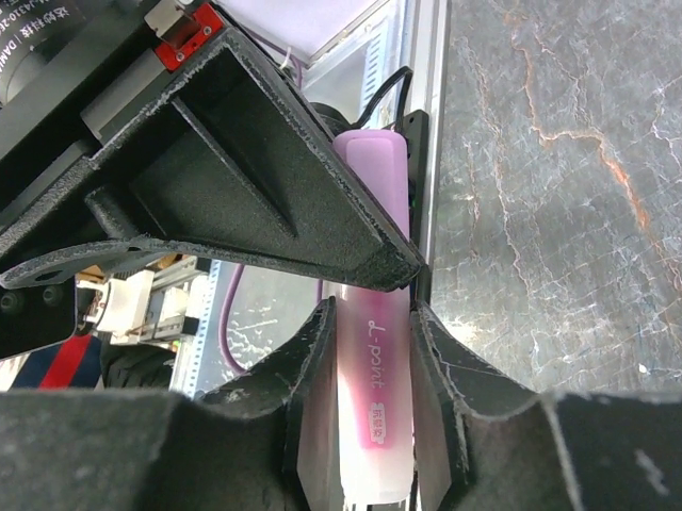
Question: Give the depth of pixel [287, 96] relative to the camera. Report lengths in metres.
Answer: 0.125 metres.

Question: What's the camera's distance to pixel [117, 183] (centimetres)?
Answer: Looks like 13.8 centimetres.

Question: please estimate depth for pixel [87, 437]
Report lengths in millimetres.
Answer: It's 34 millimetres away.

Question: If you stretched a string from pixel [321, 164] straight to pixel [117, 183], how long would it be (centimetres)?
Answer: 6.0 centimetres or so.

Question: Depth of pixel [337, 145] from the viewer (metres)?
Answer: Its depth is about 0.138 metres.

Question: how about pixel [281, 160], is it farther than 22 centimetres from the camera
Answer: no

